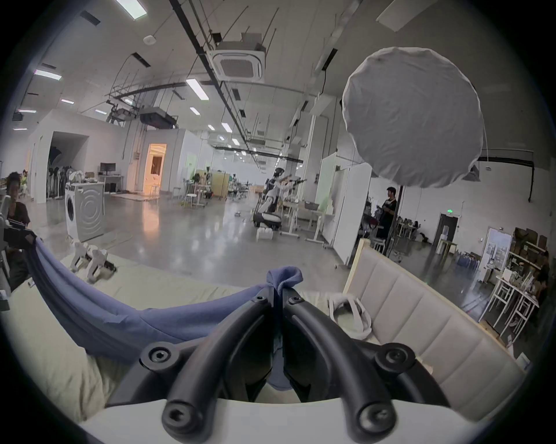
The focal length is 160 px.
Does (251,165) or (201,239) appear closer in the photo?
(201,239)

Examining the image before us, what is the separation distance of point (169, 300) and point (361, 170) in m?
2.97

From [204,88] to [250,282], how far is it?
5.02m

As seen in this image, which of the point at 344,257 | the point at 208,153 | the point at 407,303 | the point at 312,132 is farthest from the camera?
the point at 208,153

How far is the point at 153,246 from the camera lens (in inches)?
80.38

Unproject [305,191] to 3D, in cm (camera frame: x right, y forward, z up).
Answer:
(92.2, 550.4, 106.8)

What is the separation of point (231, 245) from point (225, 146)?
17.859ft

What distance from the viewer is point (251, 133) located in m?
6.90

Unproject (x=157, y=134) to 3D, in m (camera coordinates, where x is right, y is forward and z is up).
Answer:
(-5.140, 5.125, 3.754)

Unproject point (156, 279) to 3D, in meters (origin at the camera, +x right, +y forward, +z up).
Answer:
(-0.681, 0.722, -0.320)

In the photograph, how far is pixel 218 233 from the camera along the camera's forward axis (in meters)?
3.16

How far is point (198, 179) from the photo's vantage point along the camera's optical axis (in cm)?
541.8

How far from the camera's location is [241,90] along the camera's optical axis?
484.8 centimetres

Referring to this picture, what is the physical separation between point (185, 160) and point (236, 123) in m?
2.61

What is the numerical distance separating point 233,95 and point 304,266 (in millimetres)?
6671

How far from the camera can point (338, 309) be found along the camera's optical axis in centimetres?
73.5

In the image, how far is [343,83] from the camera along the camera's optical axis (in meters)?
3.22

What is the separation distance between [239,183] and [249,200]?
79.2 centimetres

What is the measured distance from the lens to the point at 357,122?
2.339ft

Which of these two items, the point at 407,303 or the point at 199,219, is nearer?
the point at 407,303

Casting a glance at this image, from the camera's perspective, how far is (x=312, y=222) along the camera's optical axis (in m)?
5.34

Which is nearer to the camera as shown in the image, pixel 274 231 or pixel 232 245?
pixel 232 245

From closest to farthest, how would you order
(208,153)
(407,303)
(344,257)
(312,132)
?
1. (407,303)
2. (344,257)
3. (312,132)
4. (208,153)
